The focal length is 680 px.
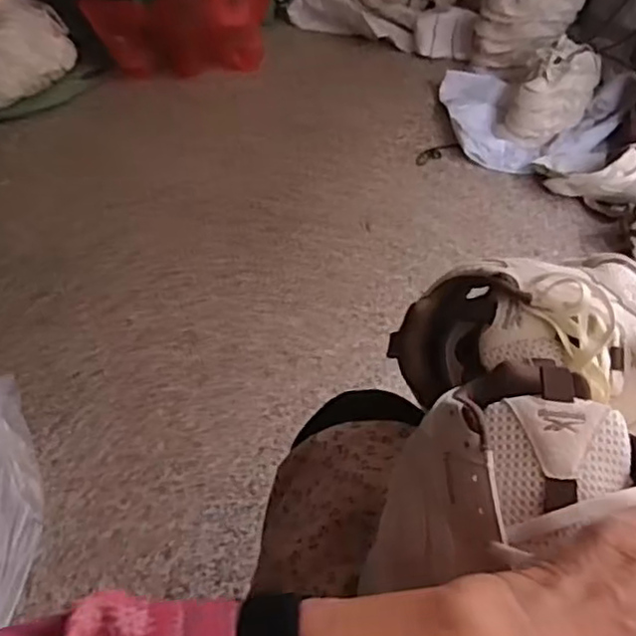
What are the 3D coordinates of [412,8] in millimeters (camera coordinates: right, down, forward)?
(255, -800, 1864)

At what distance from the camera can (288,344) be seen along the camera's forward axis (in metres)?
1.138

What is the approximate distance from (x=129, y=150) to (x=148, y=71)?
0.304m

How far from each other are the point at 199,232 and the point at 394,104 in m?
0.615

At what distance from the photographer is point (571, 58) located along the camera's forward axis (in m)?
1.474

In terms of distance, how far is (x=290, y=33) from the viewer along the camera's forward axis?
1829 mm

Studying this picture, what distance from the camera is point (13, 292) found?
3.884 feet

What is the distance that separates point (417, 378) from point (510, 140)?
1197 mm

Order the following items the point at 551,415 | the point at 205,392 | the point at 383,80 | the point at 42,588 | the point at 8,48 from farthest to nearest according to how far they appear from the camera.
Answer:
the point at 383,80
the point at 8,48
the point at 205,392
the point at 42,588
the point at 551,415

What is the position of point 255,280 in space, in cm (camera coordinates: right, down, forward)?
(-10.7, -6.1, 122.0)

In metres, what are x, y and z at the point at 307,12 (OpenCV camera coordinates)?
(-0.020, -0.768, 1.835)

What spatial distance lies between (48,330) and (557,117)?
1.122 metres

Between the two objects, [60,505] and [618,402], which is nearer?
[618,402]

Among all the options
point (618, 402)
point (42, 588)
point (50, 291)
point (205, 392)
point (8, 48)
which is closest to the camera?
point (618, 402)

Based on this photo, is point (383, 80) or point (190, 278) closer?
point (190, 278)

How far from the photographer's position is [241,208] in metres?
1.368

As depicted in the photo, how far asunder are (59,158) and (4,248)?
289 mm

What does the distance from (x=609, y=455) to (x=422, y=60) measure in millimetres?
1620

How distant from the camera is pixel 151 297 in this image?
3.892 ft

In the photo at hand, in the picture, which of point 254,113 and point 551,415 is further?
point 254,113

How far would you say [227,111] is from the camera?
161.9cm

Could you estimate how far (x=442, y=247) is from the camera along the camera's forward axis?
1311 millimetres

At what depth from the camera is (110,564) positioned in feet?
2.880
